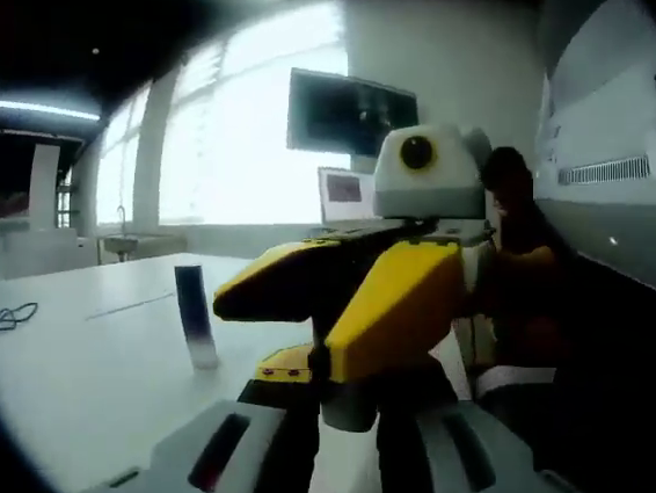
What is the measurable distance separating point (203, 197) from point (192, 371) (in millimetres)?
1729

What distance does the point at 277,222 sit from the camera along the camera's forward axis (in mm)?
1459

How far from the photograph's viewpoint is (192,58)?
1753mm

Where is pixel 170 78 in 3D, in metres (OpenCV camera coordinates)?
(-1.816, -1.872, 1.876)

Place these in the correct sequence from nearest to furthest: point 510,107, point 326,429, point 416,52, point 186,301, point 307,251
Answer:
1. point 307,251
2. point 326,429
3. point 186,301
4. point 510,107
5. point 416,52

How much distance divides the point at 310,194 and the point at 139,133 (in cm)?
248.4

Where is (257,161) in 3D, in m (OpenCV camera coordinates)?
(-0.459, -0.545, 1.490)

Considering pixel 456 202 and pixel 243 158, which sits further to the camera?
pixel 243 158

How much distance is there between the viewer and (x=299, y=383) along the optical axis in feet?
0.26

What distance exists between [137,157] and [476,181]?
3.16 m

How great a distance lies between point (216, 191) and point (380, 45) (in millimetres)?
1502

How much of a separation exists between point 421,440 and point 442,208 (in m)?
0.13

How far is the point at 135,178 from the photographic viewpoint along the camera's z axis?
2085 mm

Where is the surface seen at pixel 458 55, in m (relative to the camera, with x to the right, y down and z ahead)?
(0.753, -1.111, 0.959)

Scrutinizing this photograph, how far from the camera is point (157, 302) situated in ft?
1.46

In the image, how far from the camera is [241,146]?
1.53 metres

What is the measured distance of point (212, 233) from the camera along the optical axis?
1650 millimetres

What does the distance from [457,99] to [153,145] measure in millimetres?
2703

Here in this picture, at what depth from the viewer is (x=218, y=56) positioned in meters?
1.62

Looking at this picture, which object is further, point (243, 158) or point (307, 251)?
point (243, 158)

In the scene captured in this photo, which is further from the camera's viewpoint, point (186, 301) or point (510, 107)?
point (510, 107)

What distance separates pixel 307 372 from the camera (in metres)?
0.09

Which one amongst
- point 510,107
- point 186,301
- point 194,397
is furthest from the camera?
point 510,107
